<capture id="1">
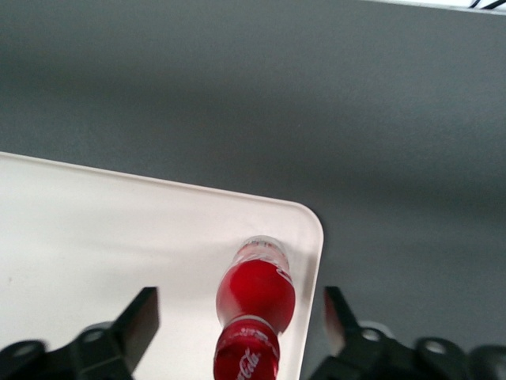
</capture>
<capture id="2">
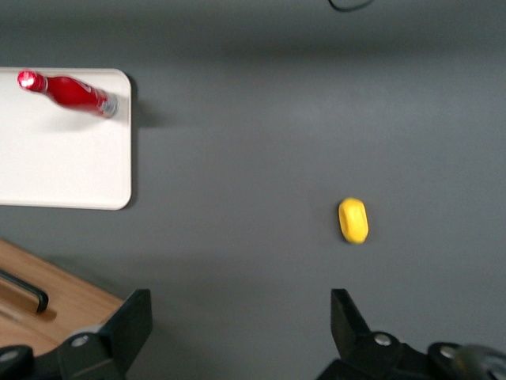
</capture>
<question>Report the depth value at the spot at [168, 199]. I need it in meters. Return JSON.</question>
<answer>{"answer_m": 0.591}</answer>
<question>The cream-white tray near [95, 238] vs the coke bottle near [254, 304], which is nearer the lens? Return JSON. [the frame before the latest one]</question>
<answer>{"answer": "coke bottle"}</answer>
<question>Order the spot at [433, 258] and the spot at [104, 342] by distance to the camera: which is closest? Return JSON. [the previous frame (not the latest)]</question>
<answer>{"answer": "spot at [104, 342]"}</answer>
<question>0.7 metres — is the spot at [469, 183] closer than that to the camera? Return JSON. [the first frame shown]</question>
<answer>{"answer": true}</answer>
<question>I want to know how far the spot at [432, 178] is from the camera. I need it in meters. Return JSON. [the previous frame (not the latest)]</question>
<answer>{"answer_m": 0.301}</answer>
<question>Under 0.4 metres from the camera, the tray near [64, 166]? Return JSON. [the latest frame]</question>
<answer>{"answer": false}</answer>
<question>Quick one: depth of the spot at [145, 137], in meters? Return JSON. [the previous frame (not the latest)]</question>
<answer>{"answer_m": 0.305}</answer>
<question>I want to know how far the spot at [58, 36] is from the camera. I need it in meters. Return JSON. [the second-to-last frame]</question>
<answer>{"answer_m": 0.305}</answer>
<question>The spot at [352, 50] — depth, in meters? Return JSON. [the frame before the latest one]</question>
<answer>{"answer_m": 0.300}</answer>
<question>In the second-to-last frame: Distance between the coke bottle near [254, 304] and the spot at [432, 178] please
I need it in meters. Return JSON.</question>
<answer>{"answer_m": 0.233}</answer>
